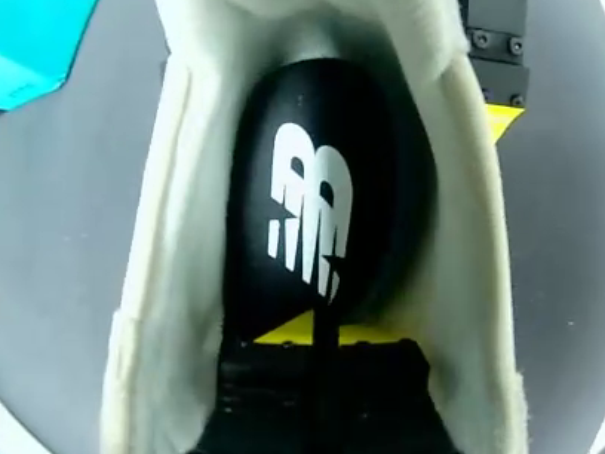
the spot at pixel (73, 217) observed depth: 171 mm
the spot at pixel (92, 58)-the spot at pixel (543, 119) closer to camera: The spot at pixel (543, 119)
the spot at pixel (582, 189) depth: 110 mm
